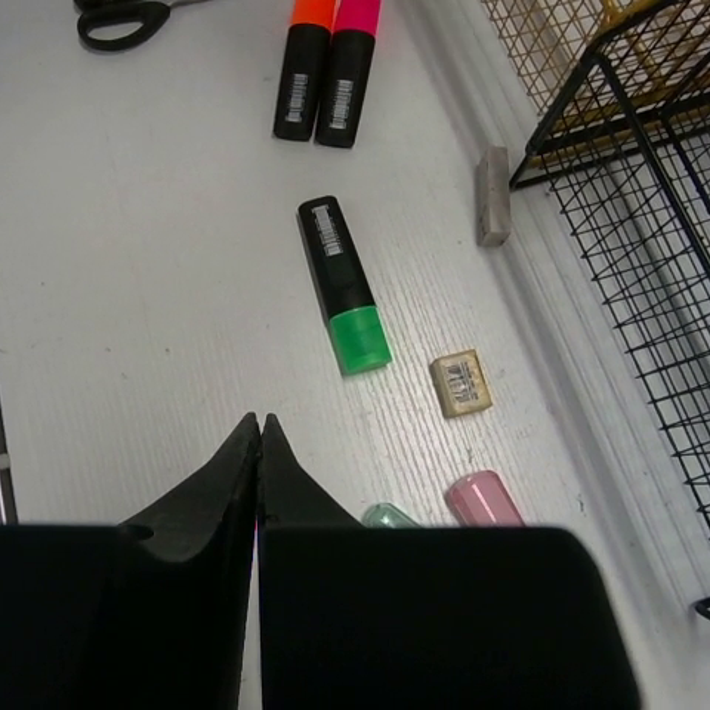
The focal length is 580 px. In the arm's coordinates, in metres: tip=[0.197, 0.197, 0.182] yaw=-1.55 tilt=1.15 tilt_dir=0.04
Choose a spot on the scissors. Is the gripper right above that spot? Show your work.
Scissors: at (95, 21)
Going straight down, the gripper lands at: (288, 475)
Gap right in the picture ≈ -0.130 m
Gap up in the picture ≈ 0.298 m
Picture right, in the arm's axes = (cos(yaw), sin(yaw)) = (cos(-1.55), sin(-1.55)) = (0.021, -1.000)
Picture up, in the arm's axes = (-sin(yaw), cos(yaw)) = (1.000, 0.021)
Move = gap right × picture right + gap up × picture up = -0.130 × (0.021, -1.000) + 0.298 × (1.000, 0.021) = (0.295, 0.136) m
New position = tip + move = (0.197, 0.197) + (0.295, 0.136) = (0.492, 0.333) m
Length of the move = √(0.295² + 0.136²) = 0.325 m
Lined up (within 0.02 m)? 0.325 ≥ 0.02, so no
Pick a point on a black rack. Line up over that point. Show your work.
Black rack: at (644, 147)
Going straight down, the gripper lands at: (288, 475)
Gap right in the picture ≈ 0.143 m
Gap up in the picture ≈ 0.117 m
Picture right, in the arm's axes = (cos(yaw), sin(yaw)) = (cos(-1.55), sin(-1.55)) = (0.021, -1.000)
Picture up, in the arm's axes = (-sin(yaw), cos(yaw)) = (1.000, 0.021)
Move = gap right × picture right + gap up × picture up = 0.143 × (0.021, -1.000) + 0.117 × (1.000, 0.021) = (0.120, -0.141) m
New position = tip + move = (0.197, 0.197) + (0.120, -0.141) = (0.317, 0.056) m
Length of the move = √(0.120² + (-0.141)²) = 0.185 m
Already lined up (within 0.02 m)? 0.185 ≥ 0.02, so no
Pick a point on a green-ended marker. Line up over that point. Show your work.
Green-ended marker: at (358, 336)
Going straight down, the gripper lands at: (288, 475)
Gap right in the picture ≈ 0.039 m
Gap up in the picture ≈ 0.072 m
Picture right, in the arm's axes = (cos(yaw), sin(yaw)) = (cos(-1.55), sin(-1.55)) = (0.021, -1.000)
Picture up, in the arm's axes = (-sin(yaw), cos(yaw)) = (1.000, 0.021)
Move = gap right × picture right + gap up × picture up = 0.039 × (0.021, -1.000) + 0.072 × (1.000, 0.021) = (0.073, -0.037) m
New position = tip + move = (0.197, 0.197) + (0.073, -0.037) = (0.270, 0.160) m
Length of the move = √(0.073² + (-0.037)²) = 0.082 m
Already lined up (within 0.02 m)? 0.082 ≥ 0.02, so no
